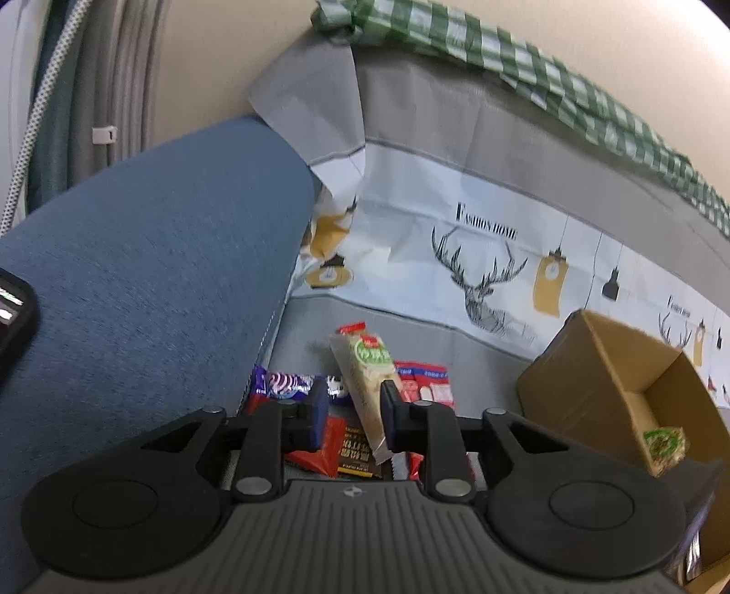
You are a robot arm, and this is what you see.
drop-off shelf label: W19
Which one's nearer, the point @ (365, 375) or the spot at pixel (164, 363)?
the spot at pixel (164, 363)
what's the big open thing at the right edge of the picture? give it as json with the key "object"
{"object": "cardboard box"}
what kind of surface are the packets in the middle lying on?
they're lying on a plain grey surface.
what is distance of the spot at pixel (233, 276) to the camera
Roughly is fine.
8 inches
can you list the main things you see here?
there are several colourful packets, an open cardboard box, a big blue padded shape, a strip with deer printed on it, some green checked cloth and a black gripper.
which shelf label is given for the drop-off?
the drop-off shelf label is W19.
Along the viewing direction, how far away is the spot at pixel (576, 238)? Roughly is fine.
21 inches
What is the Euclidean distance between the point @ (365, 375) and the spot at pixel (576, 238)? Roughly is fine.
20 inches
